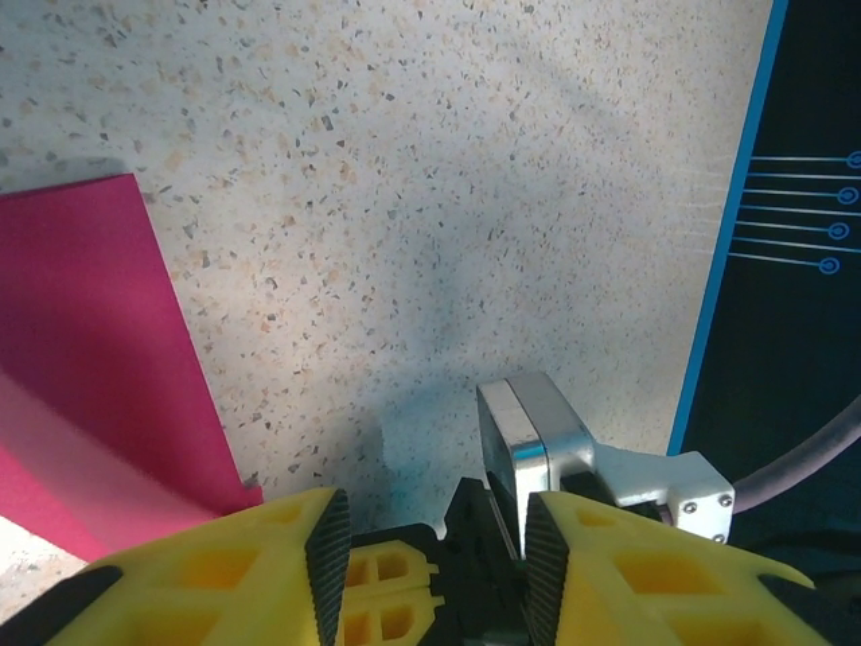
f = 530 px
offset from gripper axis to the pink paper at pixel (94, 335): 8.1 cm left / 1.4 cm up
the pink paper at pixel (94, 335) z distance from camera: 12.3 cm
